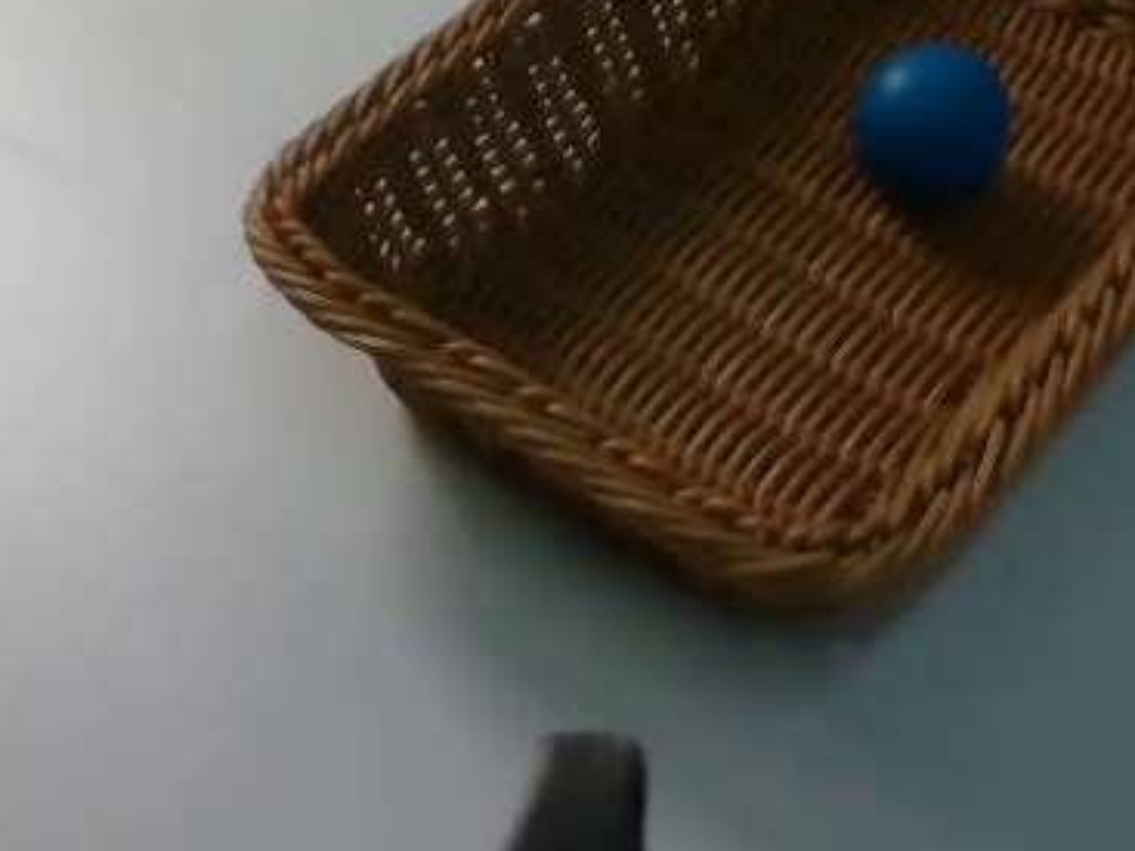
Question: 0.03 meters of clearance, enough for the blue ball at (932, 109)? Return JSON.
Answer: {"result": false}

